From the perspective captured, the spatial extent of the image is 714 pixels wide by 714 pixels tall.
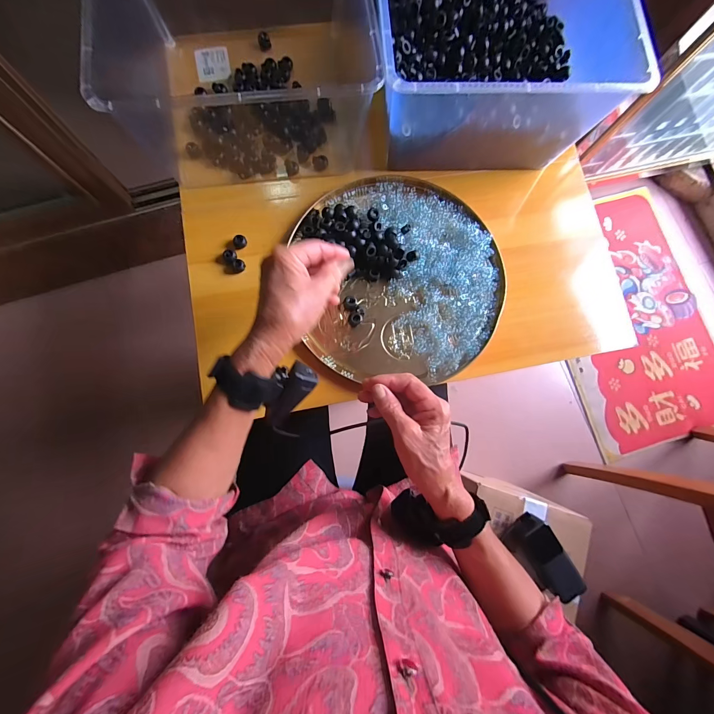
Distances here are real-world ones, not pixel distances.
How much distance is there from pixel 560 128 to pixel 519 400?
2.423ft

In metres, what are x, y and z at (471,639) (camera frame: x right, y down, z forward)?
(0.091, 0.226, 0.257)

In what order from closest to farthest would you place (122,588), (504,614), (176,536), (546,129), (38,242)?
(122,588), (176,536), (504,614), (546,129), (38,242)

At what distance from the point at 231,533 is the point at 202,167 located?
19.92 inches

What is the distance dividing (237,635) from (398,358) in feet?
1.02

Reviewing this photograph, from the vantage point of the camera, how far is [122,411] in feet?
3.45

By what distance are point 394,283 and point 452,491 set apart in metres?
0.26

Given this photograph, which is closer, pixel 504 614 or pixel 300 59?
pixel 504 614

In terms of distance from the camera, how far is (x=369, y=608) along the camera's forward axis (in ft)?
0.85

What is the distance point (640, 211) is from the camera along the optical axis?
1090 mm

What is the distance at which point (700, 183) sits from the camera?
1.05m

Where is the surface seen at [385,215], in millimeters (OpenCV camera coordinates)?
(38, -195, 436)

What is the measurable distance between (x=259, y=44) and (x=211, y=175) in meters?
0.24

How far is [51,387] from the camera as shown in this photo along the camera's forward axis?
0.85 meters

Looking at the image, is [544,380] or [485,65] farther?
[544,380]

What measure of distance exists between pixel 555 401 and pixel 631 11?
85.1 centimetres

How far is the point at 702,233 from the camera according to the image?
3.558 feet

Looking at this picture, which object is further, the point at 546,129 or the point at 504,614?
the point at 546,129

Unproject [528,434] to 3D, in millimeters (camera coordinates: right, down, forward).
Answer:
(511, 230, 956)

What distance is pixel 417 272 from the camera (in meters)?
0.43

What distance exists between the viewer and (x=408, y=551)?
1.129ft

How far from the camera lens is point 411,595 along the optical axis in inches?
11.11

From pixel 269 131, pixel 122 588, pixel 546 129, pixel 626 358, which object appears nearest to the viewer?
pixel 122 588
